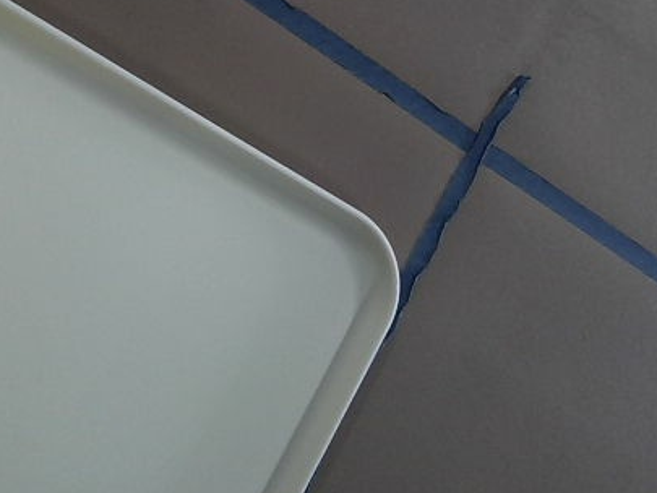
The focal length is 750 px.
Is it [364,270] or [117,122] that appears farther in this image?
[364,270]

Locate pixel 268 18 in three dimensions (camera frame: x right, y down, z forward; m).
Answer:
(-0.024, -0.090, 0.292)

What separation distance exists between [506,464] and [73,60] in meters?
0.25

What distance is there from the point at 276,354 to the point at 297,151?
0.266 ft

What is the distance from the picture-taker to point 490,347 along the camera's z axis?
33.5 centimetres

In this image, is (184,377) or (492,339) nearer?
(184,377)

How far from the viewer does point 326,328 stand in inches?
12.14

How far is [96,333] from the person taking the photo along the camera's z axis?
28.0 cm

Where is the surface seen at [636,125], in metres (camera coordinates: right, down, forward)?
(0.144, -0.057, 0.350)

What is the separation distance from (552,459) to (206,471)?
0.520 feet

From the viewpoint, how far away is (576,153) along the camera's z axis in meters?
0.34

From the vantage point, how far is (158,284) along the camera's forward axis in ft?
0.94

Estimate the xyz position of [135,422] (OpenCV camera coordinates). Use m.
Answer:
(-0.072, 0.066, 0.288)

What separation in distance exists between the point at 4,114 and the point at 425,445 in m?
0.21

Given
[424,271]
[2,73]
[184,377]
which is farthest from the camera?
[424,271]

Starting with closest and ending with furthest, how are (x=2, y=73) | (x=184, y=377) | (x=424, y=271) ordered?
(x=2, y=73)
(x=184, y=377)
(x=424, y=271)

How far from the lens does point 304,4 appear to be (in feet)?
0.97

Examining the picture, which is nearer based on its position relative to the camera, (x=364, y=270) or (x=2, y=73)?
(x=2, y=73)

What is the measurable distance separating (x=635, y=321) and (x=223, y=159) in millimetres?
209

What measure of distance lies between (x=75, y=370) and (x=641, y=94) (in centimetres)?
27.5

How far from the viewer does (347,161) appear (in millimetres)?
307

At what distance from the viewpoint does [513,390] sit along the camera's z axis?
0.34 meters

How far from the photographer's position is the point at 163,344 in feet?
0.95
